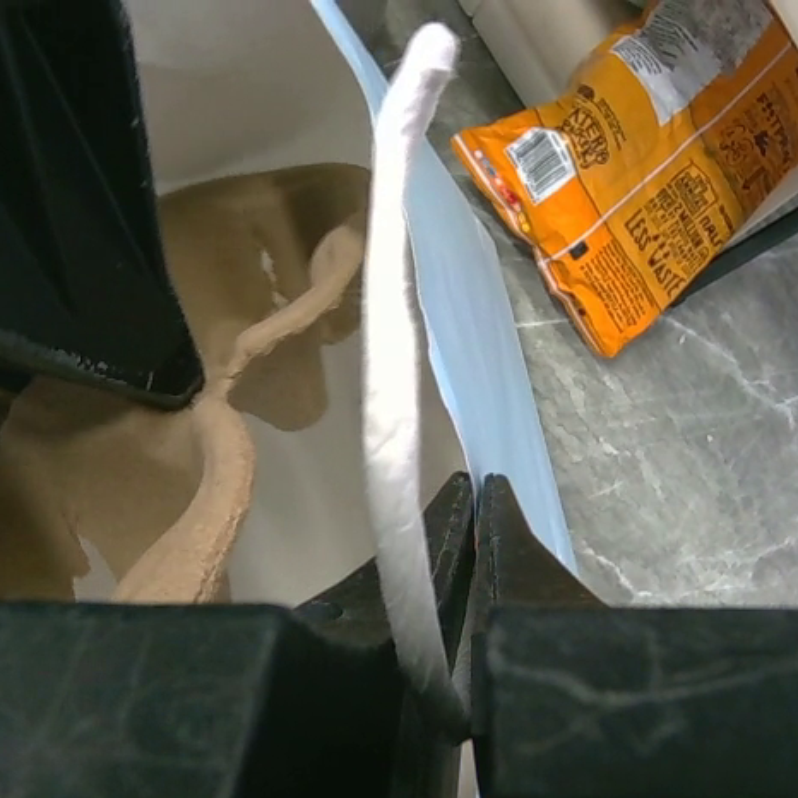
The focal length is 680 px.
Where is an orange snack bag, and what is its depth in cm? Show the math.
Pixel: (629, 178)
Edge pixels: (593, 53), (725, 243)
Apparent span = √((725 - 593)² + (243 - 53)²) = 231 px
Physical span ≈ 15.3 cm
Distance = focal length × physical span / apparent span = 680 × 15.3 / 231 = 45.0 cm
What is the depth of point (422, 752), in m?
0.065
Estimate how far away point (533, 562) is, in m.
0.095
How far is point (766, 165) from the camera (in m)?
0.474
